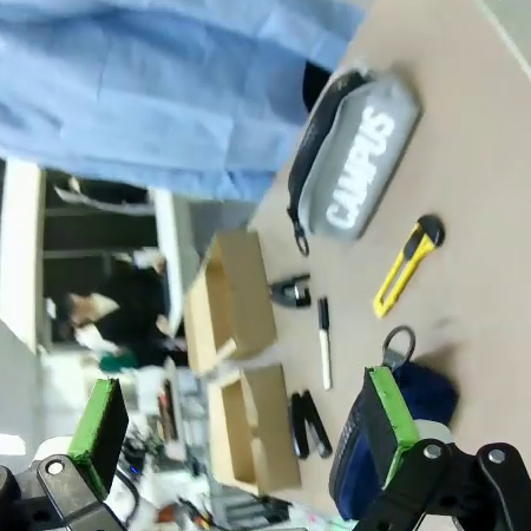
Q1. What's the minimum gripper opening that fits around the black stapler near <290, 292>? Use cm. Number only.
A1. 4.9

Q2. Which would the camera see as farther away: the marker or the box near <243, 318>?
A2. box

